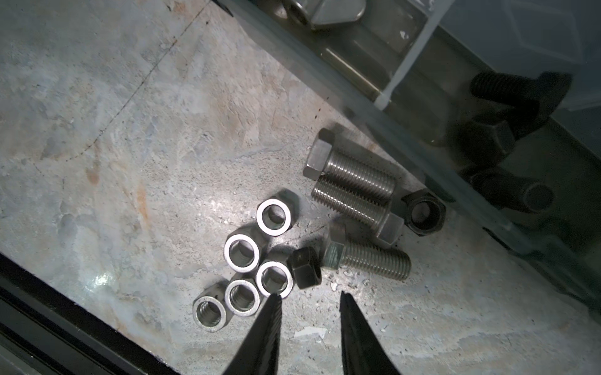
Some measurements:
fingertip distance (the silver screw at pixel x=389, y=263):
0.051 m
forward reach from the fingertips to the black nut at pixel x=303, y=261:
0.026 m
